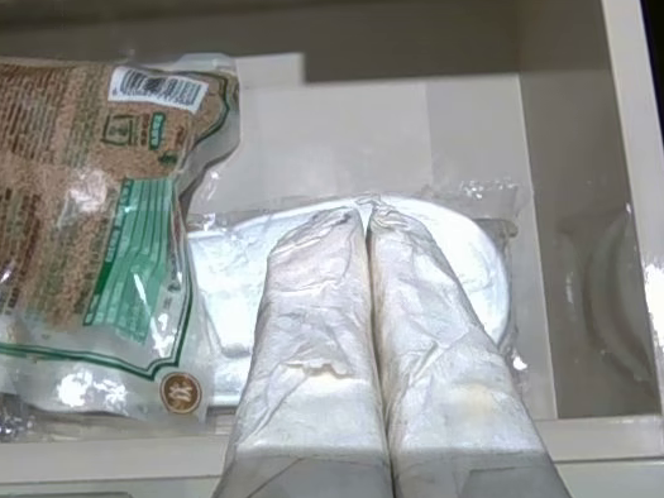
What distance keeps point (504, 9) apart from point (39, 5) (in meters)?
0.291

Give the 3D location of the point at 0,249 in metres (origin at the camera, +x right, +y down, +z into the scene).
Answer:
(-0.178, 0.001, 0.430)

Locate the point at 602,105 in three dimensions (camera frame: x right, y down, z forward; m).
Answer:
(0.116, -0.061, 0.360)

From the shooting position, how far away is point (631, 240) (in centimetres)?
33.6

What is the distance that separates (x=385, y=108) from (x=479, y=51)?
6.9cm

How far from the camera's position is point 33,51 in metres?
0.529

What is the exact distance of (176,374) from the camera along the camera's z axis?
41.7cm

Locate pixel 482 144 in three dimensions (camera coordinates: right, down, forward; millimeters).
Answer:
(90, -62, 503)

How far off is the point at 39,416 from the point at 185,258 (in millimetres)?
112

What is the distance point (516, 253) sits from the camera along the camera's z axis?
19.10 inches

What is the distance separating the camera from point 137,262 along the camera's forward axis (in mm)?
432

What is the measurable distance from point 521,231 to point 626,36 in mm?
161

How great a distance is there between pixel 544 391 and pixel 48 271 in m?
0.282

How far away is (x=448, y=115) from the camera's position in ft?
1.670

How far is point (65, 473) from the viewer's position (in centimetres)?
26.9

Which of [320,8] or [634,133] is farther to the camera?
[320,8]

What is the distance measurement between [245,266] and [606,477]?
8.56 inches

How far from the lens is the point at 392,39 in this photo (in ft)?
1.713

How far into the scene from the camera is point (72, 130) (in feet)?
1.505
